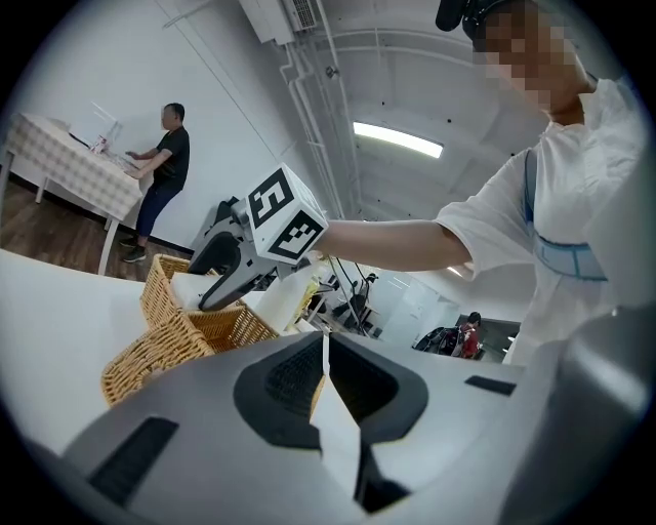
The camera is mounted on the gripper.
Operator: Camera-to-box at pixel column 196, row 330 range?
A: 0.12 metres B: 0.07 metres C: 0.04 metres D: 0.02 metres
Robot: A
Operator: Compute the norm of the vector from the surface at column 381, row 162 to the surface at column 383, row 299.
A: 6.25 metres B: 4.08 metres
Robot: B
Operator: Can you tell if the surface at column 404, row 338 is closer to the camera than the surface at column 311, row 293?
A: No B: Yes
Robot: A
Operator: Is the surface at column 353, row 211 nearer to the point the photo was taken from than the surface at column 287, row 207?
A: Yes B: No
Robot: B
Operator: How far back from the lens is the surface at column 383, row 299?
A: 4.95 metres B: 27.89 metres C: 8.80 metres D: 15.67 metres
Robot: A
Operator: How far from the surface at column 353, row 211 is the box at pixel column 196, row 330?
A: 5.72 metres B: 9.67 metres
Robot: A
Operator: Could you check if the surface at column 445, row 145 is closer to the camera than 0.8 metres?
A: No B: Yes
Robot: A
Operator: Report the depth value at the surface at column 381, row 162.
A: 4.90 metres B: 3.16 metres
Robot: B
